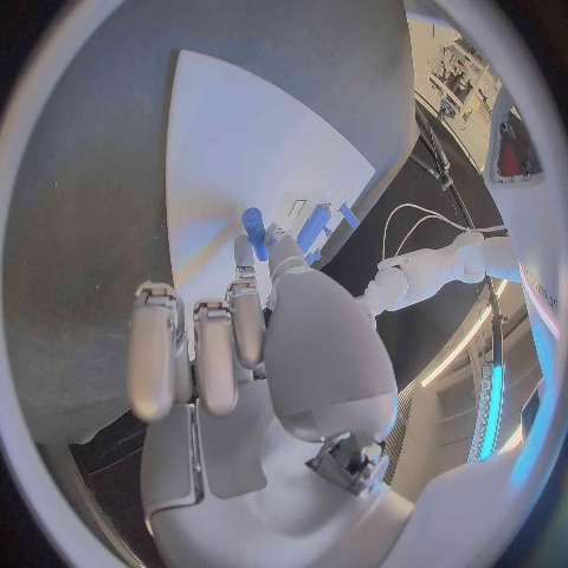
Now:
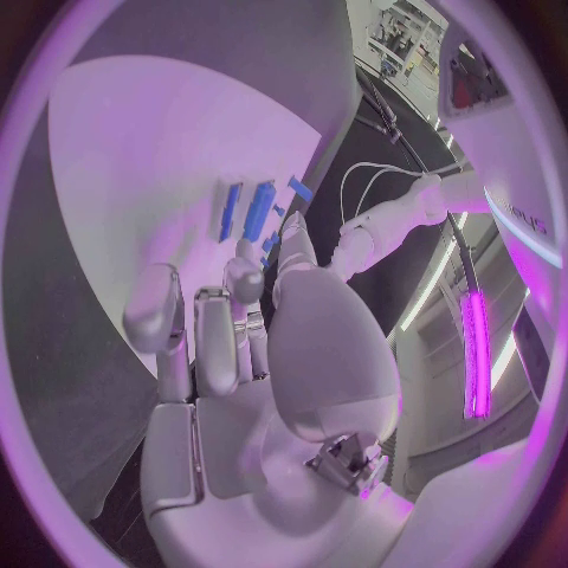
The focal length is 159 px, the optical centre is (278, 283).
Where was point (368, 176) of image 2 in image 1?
[414, 219]
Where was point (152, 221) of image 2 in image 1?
[229, 210]
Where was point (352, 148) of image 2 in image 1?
[402, 187]
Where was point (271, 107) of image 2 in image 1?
[338, 140]
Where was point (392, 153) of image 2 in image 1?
[441, 200]
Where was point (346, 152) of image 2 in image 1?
[395, 189]
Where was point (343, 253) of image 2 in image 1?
[377, 289]
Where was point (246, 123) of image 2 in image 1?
[316, 151]
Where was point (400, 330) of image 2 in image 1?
[419, 385]
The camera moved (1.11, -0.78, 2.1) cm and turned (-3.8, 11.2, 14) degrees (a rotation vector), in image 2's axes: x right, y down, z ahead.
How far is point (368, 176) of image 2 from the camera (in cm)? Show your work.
In image 1: (414, 219)
Lens distortion: too large to triangulate
Estimated depth ≈ 60.7 cm
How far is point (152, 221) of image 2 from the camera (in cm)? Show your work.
In image 1: (229, 210)
Lens distortion: too large to triangulate
Estimated depth ≈ 7.9 cm
